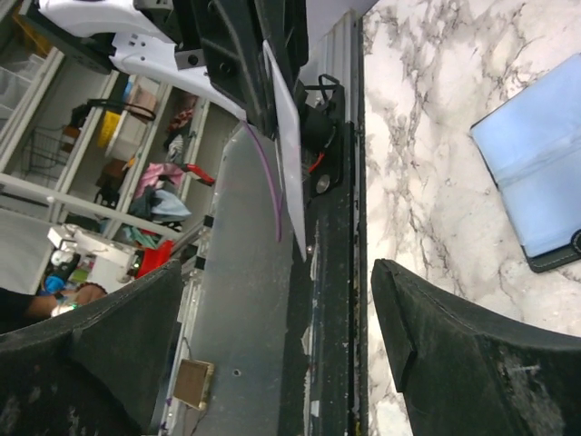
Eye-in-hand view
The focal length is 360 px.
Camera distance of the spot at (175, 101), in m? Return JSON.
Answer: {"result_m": 2.68}
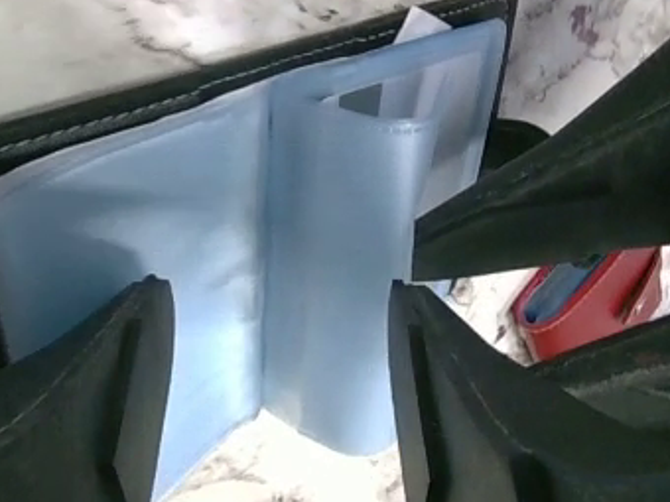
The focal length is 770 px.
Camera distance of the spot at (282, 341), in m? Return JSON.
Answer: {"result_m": 0.19}
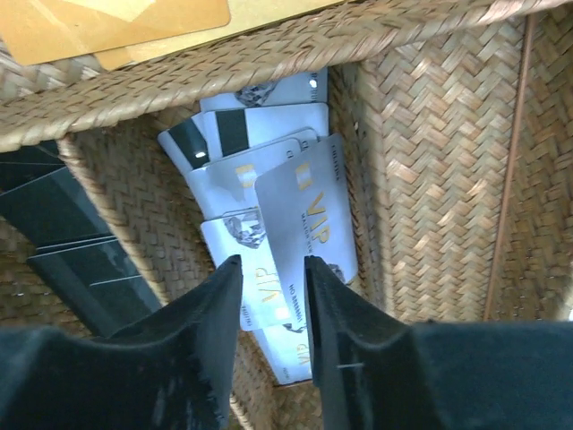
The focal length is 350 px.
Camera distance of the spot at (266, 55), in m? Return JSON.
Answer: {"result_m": 0.09}
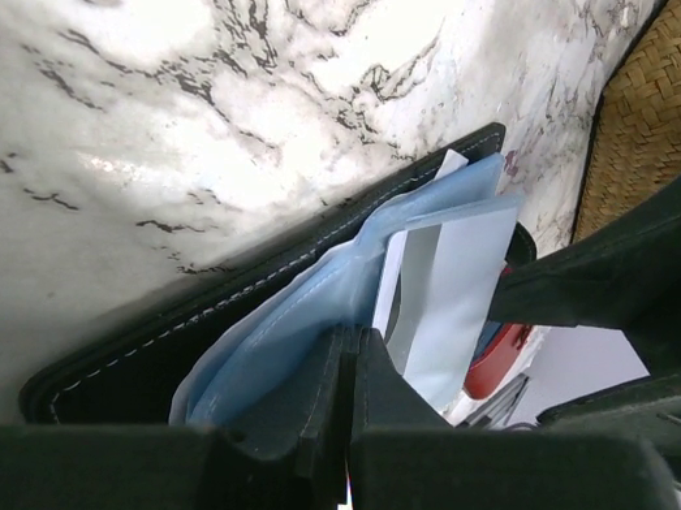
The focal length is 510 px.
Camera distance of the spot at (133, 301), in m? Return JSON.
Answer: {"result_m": 0.09}
